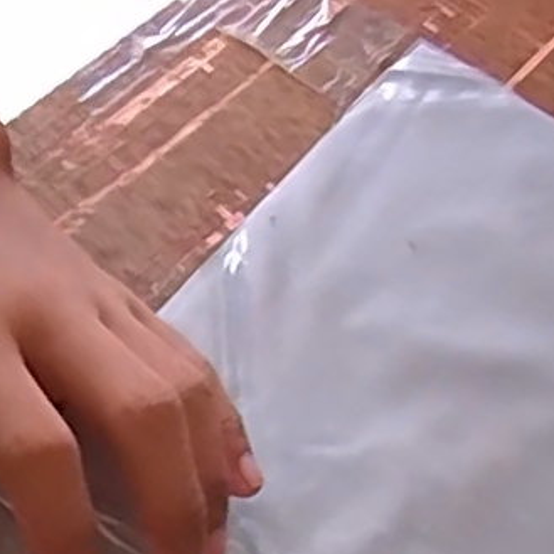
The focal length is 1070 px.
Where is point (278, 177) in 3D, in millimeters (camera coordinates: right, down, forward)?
(1, -36, 384)

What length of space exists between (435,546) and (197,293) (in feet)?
0.366

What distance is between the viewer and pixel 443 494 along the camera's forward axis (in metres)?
0.325

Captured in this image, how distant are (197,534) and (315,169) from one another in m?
0.158

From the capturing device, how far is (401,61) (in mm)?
408

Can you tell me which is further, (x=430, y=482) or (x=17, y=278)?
(x=430, y=482)

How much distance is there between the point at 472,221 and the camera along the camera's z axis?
1.230 feet

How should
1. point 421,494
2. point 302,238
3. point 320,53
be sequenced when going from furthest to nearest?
point 320,53 > point 302,238 > point 421,494

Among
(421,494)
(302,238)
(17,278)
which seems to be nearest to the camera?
(17,278)

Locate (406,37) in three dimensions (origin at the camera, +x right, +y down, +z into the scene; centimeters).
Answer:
(5.1, -9.5, 41.7)

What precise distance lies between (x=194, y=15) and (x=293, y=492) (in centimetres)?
19.8

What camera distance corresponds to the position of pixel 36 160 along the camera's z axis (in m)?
0.383

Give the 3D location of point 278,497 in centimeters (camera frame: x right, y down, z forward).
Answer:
(0.1, 6.5, 32.3)

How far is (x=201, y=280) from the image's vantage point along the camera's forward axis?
362mm

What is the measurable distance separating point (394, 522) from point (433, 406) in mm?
40

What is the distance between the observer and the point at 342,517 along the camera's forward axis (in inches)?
12.58

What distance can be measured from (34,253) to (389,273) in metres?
0.123

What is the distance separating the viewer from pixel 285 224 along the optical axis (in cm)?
37.1

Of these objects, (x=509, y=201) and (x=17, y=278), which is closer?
(x=17, y=278)

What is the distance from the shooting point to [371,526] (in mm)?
319

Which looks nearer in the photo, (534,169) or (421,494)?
(421,494)

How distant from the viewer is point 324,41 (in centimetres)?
41.5

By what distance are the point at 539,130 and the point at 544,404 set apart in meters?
0.117
